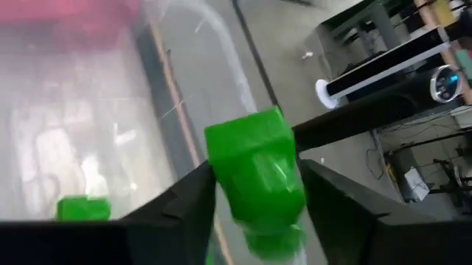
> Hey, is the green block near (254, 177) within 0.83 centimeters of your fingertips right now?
No.
